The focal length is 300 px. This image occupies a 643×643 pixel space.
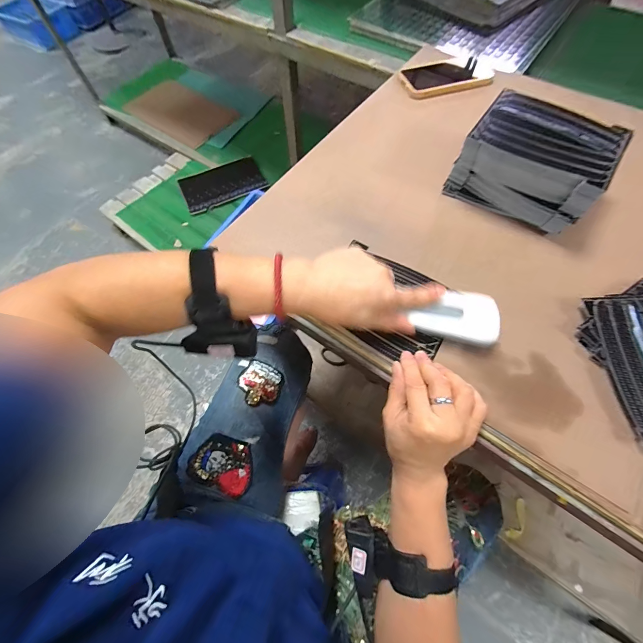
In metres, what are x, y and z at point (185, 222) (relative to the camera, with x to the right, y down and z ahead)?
(-0.585, -0.424, 1.299)

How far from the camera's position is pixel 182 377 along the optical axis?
109.4cm

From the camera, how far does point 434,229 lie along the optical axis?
404 mm

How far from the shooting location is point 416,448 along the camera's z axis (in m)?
0.28

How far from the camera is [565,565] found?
2.079ft

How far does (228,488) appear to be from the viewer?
45.9cm

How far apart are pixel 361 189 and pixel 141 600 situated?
0.47 meters

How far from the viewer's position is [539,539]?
2.163 feet

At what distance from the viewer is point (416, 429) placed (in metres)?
0.28

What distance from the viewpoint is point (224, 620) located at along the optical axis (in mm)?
208

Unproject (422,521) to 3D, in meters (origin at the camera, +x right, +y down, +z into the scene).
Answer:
(0.099, 0.195, 0.296)

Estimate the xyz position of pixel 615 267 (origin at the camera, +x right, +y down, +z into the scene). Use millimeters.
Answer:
(360, -66, 370)

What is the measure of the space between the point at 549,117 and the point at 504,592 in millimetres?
1094

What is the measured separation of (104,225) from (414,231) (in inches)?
57.58

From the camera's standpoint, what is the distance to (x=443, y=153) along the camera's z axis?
0.47 m

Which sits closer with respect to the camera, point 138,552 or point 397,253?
point 138,552

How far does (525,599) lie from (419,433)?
951 mm

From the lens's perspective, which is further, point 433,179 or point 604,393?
point 433,179

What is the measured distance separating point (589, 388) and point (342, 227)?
333 millimetres

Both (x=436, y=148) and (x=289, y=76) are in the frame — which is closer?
(x=436, y=148)

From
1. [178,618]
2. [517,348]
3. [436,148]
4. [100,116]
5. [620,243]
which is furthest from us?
[100,116]

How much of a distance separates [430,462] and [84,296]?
33.1cm

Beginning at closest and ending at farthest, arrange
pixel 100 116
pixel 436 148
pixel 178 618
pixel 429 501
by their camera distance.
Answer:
pixel 178 618
pixel 429 501
pixel 436 148
pixel 100 116
